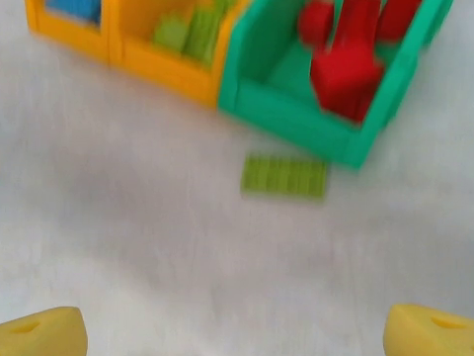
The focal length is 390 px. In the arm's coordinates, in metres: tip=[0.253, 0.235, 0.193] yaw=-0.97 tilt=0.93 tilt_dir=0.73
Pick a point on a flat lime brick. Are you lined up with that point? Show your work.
Flat lime brick: at (284, 178)
Spot straight below the gripper: (282, 355)
Offset right in the image: about 0.011 m
Offset up in the image: about 0.124 m
Image right, in the arm's axes = (cos(yaw), sin(yaw)) = (cos(-0.97), sin(-0.97)) = (0.565, -0.825)
Image up, in the arm's axes = (-sin(yaw), cos(yaw)) = (0.825, 0.565)
Move = offset right * image right + offset up * image up = 0.011 * (0.565, -0.825) + 0.124 * (0.825, 0.565) = (0.109, 0.061) m
Goal = tip + move = (0.253, 0.235) + (0.109, 0.061) = (0.362, 0.296) m
Distance to move = sqrt(0.109^2 + 0.061^2) = 0.125 m
Lined up (within 0.02 m)? 0.125 >= 0.02, so no
